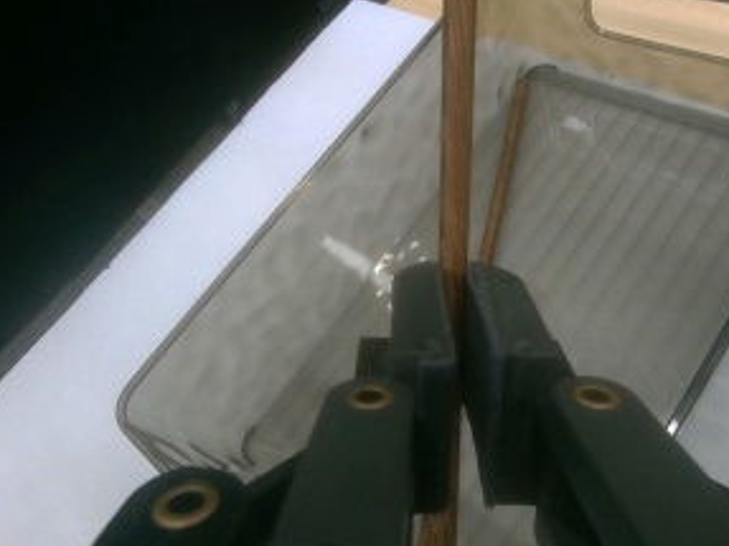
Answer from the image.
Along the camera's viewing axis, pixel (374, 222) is 0.26 m out.
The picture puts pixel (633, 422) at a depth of 0.06 m.
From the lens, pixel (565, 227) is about 0.25 m away.
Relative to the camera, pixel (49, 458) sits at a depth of 0.30 m.
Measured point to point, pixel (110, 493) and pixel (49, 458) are 0.05 m apart.
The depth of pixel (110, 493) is 0.28 m.
